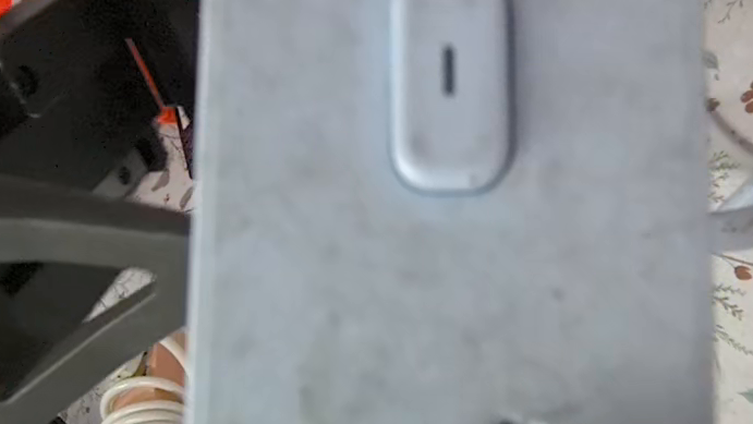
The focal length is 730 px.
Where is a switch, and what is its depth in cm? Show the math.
Position in the image: (450, 17)
Edge pixels: (392, 78), (510, 78)
Apparent size = 510 - 392 = 118 px
True size: about 1.0 cm
Distance from the camera = focal length * true size / apparent size = 730 * 1.0 / 118 = 6.2 cm
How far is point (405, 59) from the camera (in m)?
0.063
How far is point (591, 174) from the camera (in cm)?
6.3
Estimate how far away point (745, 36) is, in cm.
36.6
